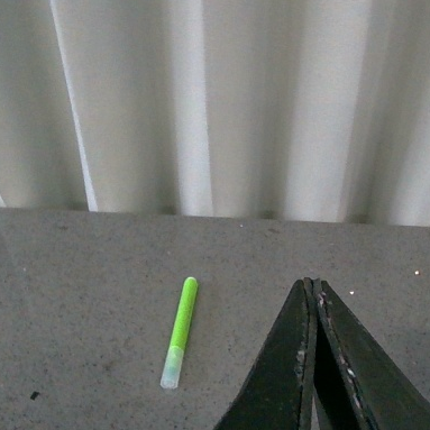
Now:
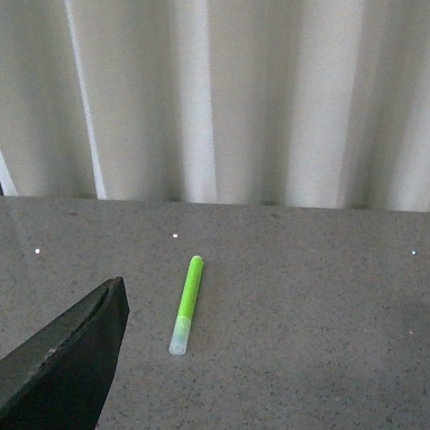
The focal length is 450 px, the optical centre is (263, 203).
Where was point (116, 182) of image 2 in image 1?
[107, 192]
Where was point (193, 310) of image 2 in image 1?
[186, 338]
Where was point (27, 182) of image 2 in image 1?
[15, 192]
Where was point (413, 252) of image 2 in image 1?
[416, 271]
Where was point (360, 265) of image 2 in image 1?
[362, 286]
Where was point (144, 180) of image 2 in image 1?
[137, 190]
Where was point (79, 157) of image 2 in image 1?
[69, 167]
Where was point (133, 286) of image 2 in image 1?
[123, 310]
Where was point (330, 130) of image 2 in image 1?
[332, 143]
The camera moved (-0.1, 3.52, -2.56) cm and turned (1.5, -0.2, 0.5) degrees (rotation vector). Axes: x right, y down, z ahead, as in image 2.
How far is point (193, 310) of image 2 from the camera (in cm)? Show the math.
Same point in image 1: (186, 338)
Lens distortion: small
With the camera's turn undone = (186, 338) rotated by (-1.5, 0.2, -0.5) degrees = (188, 352)
Shift in y = 352 − 310 = 42 px
Pixels from centre = 352 − 203 = 149 px
Depth = (focal length × move down − pixels from centre × move ahead) ÷ shift = (450 × 3.52 − 149 × (-2.56)) ÷ 42 = (1584 − (-381.44)) ÷ 42 = 1965.44 ÷ 42 = 46.8 cm
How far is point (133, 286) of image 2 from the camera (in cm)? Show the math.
Same point in image 1: (123, 310)
Lens distortion: small
With the camera's turn undone = (123, 310) rotated by (-1.5, 0.2, -0.5) degrees = (125, 324)
Shift in y = 324 − 286 = 38 px
Pixels from centre = 324 − 203 = 121 px
Depth = (focal length × move down − pixels from centre × move ahead) ÷ shift = (450 × 3.52 − 121 × (-2.56)) ÷ 38 = (1584 − (-309.76)) ÷ 38 = 1893.76 ÷ 38 = 49.8 cm
